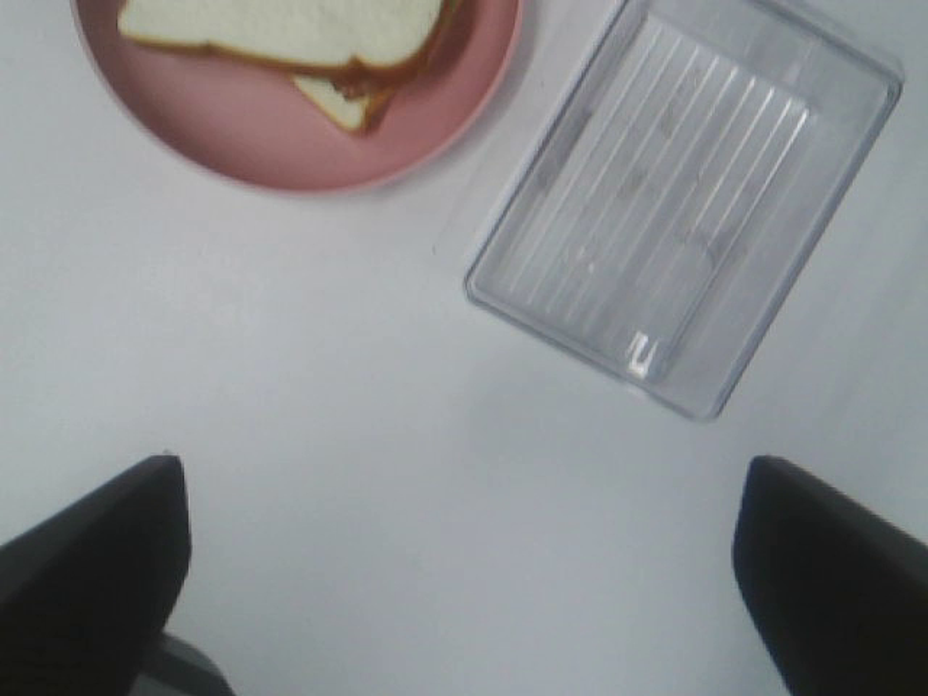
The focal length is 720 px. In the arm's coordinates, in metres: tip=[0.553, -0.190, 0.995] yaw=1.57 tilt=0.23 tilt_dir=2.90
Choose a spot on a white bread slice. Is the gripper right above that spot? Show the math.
White bread slice: pixel (313, 36)
Spot straight below the gripper: (425, 312)
Error right in the image ≈ -0.050 m
Error up in the image ≈ 0.125 m
Image right, in the arm's axes = (cos(yaw), sin(yaw)) = (cos(1.57), sin(1.57)) = (0.001, 1.000)
Image up, in the arm's axes = (-sin(yaw), cos(yaw)) = (-1.000, 0.001)
Move = error right · image right + error up · image up = -0.050 · (0.001, 1.000) + 0.125 · (-1.000, 0.001) = (-0.125, -0.050) m
Goal = tip + move = (0.553, -0.190) + (-0.125, -0.050) = (0.428, -0.240) m
Distance to move = √((-0.125)² + (-0.050)²) = 0.135 m
Lined up (within 0.02 m)? 0.135 ≥ 0.02, so no
